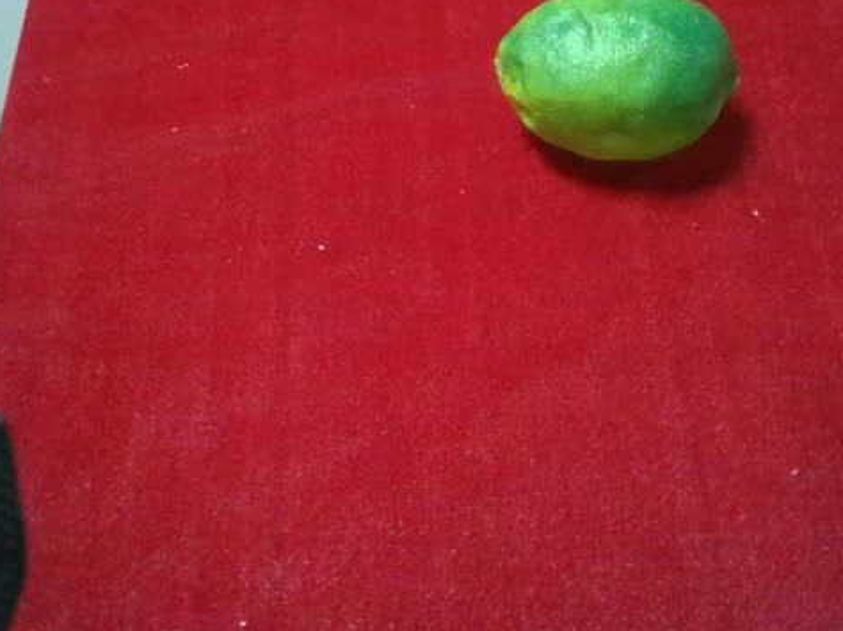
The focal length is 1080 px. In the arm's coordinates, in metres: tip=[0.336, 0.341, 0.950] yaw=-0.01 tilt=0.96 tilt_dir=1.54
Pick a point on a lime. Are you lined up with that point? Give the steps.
Lime: pixel (616, 71)
Going straight down, the gripper lands: below the picture
Offset right in the picture ≈ 0.066 m
Offset up in the picture ≈ 0.188 m
Picture right, in the arm's axes = (cos(yaw), sin(yaw)) = (cos(-0.01), sin(-0.01)) = (1.000, -0.010)
Picture up, in the arm's axes = (-sin(yaw), cos(yaw)) = (0.010, 1.000)
Move = offset right × picture right + offset up × picture up = 0.066 × (1.000, -0.010) + 0.188 × (0.010, 1.000) = (0.068, 0.187) m
Goal = tip + move = (0.336, 0.341) + (0.068, 0.187) = (0.404, 0.528) m
Length of the move = √(0.068² + 0.187²) = 0.199 m
Lined up (within 0.02 m)? 0.199 ≥ 0.02, so no
